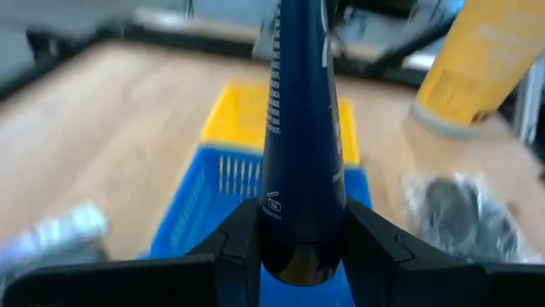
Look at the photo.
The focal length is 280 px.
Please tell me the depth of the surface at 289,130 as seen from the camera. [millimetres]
Looks like 76 millimetres.
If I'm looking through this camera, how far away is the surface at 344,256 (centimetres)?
The surface at 344,256 sits about 9.7 centimetres away.
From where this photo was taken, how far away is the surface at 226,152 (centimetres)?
The depth is 25.6 centimetres.
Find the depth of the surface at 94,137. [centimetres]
I'd estimate 32.5 centimetres.
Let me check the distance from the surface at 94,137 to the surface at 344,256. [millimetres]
I get 336 millimetres.
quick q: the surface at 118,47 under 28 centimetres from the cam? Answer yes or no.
No
